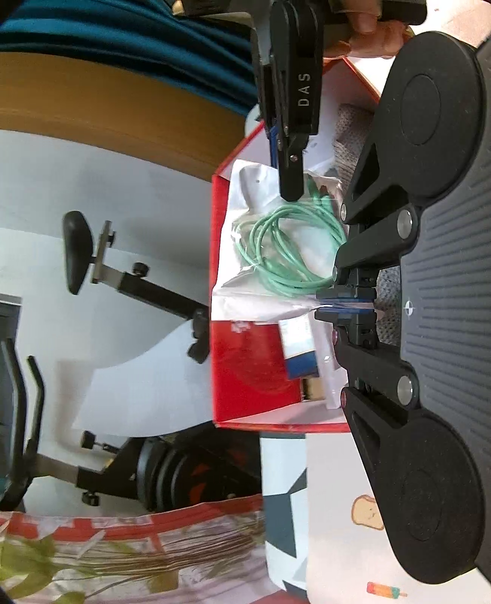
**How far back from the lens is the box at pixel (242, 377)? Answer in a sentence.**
It's 10.7 in away.

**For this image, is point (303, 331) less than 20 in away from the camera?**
yes

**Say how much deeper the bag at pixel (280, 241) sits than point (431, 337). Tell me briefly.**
4.6 in behind.

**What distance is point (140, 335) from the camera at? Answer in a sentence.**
I'd say 39.3 in.

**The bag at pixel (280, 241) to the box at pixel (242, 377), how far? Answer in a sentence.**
They're about 6.1 in apart.

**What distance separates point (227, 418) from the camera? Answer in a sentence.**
I'd estimate 9.8 in.

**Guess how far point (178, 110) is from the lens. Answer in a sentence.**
The camera is 25.2 in from point (178, 110).

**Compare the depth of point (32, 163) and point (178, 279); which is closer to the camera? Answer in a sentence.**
Point (32, 163) is the nearer one.

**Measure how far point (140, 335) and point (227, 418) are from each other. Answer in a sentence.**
I get 33.5 in.

